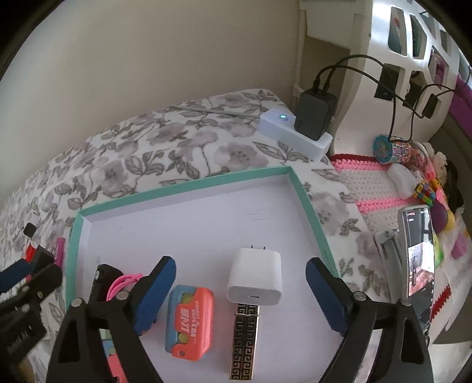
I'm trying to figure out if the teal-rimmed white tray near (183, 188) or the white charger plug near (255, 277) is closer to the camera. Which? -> white charger plug
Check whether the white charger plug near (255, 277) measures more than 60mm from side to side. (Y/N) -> N
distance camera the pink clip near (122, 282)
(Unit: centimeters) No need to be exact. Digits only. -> 14
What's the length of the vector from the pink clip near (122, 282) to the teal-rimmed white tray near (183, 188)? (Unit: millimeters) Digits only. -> 123
